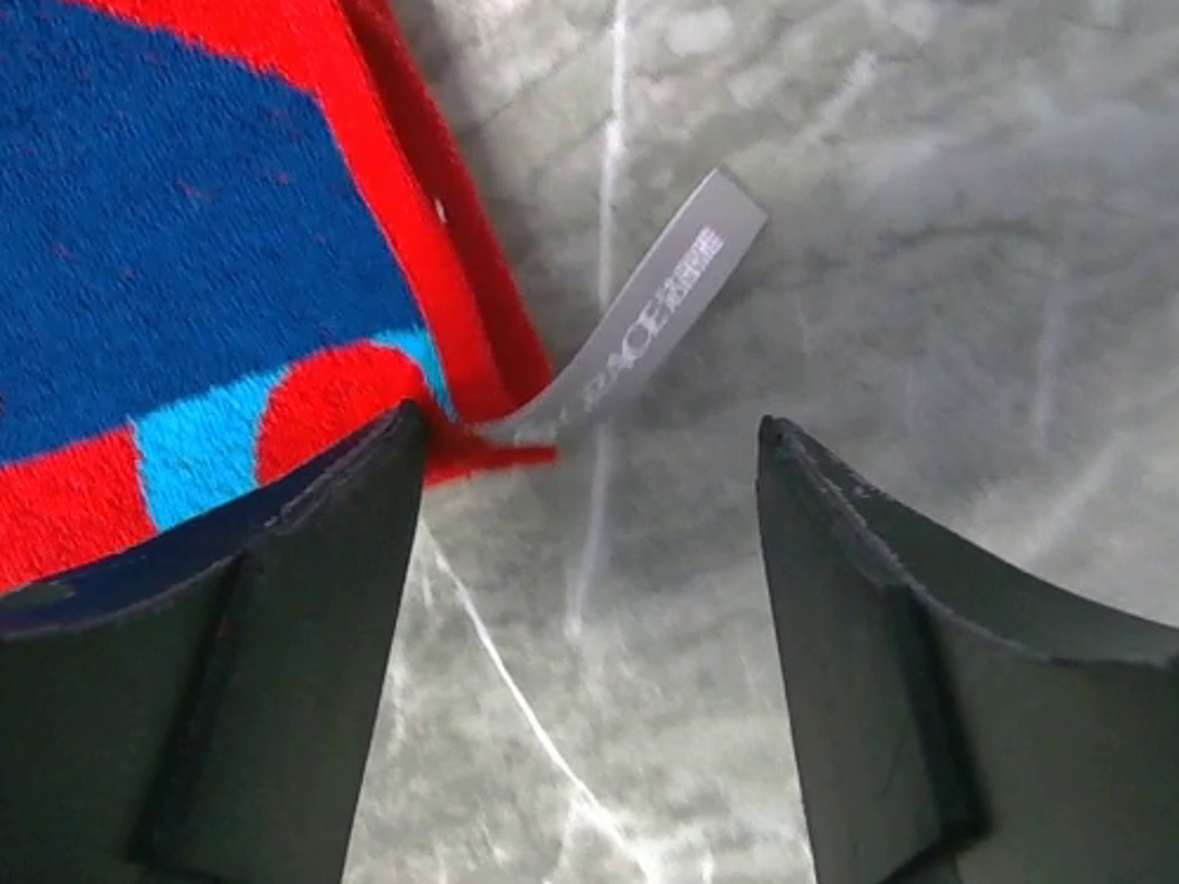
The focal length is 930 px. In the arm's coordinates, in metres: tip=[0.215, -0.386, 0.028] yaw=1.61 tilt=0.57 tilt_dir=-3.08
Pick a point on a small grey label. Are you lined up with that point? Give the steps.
Small grey label: at (708, 236)
Where the gripper would land: (592, 400)
Offset right in the picture ≈ 0.019 m
Offset up in the picture ≈ 0.030 m
Picture right, in the arm's axes = (cos(yaw), sin(yaw)) = (cos(1.61), sin(1.61)) = (-0.039, 0.999)
Picture up, in the arm's axes = (-sin(yaw), cos(yaw)) = (-0.999, -0.039)
Move = offset right × picture right + offset up × picture up = 0.019 × (-0.039, 0.999) + 0.030 × (-0.999, -0.039) = (-0.031, 0.018) m
New position = tip + move = (0.215, -0.386) + (-0.031, 0.018) = (0.184, -0.368) m
Length of the move = √((-0.031)² + 0.018²) = 0.036 m
Lined up (within 0.02 m)? 0.036 ≥ 0.02, so no
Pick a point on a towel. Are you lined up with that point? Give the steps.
Towel: at (185, 234)
Where the gripper would land: (592, 400)
Offset right in the picture ≈ -0.065 m
Offset up in the picture ≈ 0.031 m
Picture right, in the arm's axes = (cos(yaw), sin(yaw)) = (cos(1.61), sin(1.61)) = (-0.039, 0.999)
Picture up, in the arm's axes = (-sin(yaw), cos(yaw)) = (-0.999, -0.039)
Move = offset right × picture right + offset up × picture up = -0.065 × (-0.039, 0.999) + 0.031 × (-0.999, -0.039) = (-0.028, -0.066) m
New position = tip + move = (0.215, -0.386) + (-0.028, -0.066) = (0.187, -0.452) m
Length of the move = √((-0.028)² + (-0.066)²) = 0.072 m
Lined up (within 0.02 m)? 0.072 ≥ 0.02, so no
